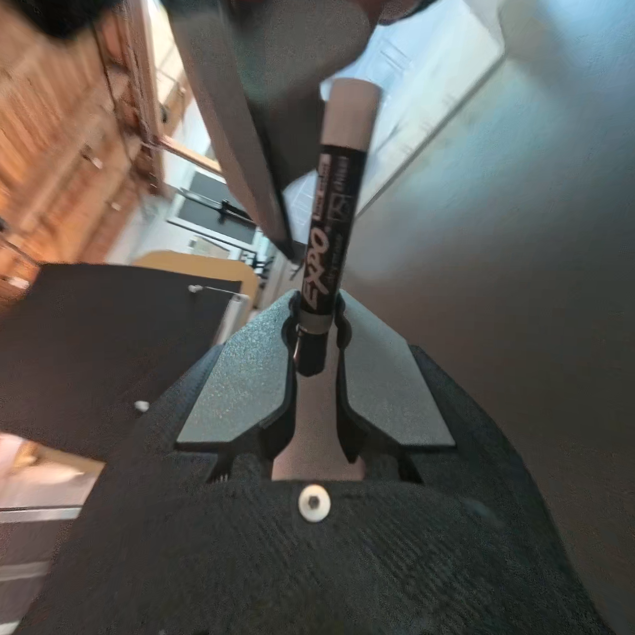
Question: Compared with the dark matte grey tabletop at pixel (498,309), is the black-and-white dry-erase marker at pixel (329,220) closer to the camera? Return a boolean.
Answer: true

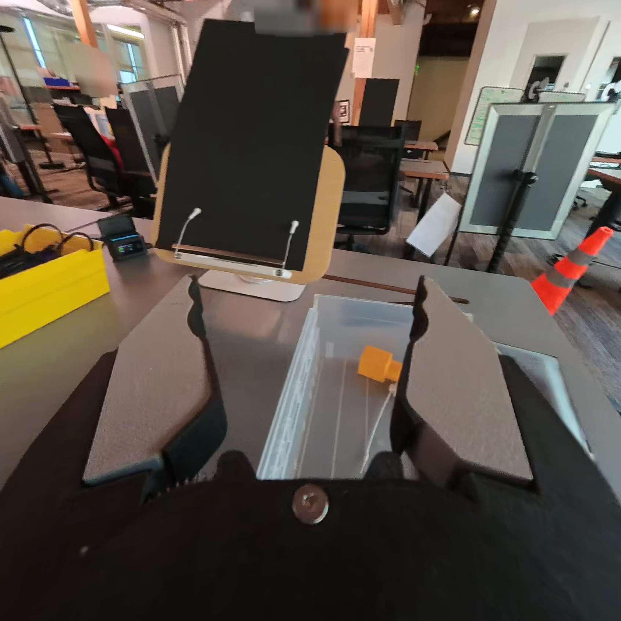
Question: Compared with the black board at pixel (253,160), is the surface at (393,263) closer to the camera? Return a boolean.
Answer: false

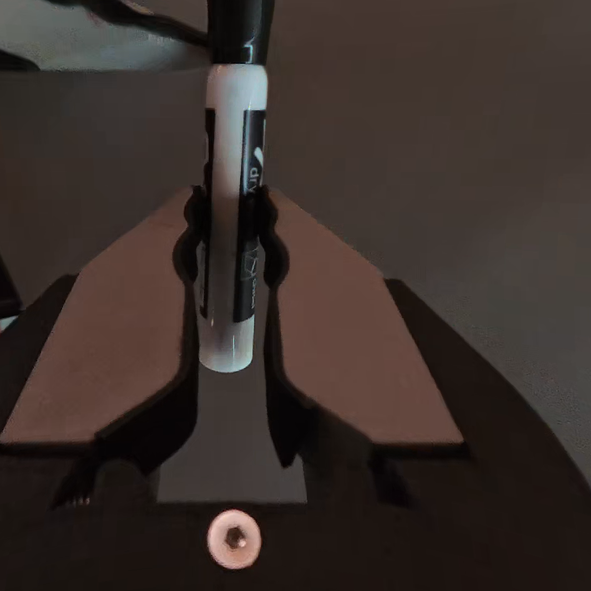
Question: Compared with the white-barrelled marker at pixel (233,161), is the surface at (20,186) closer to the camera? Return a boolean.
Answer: false

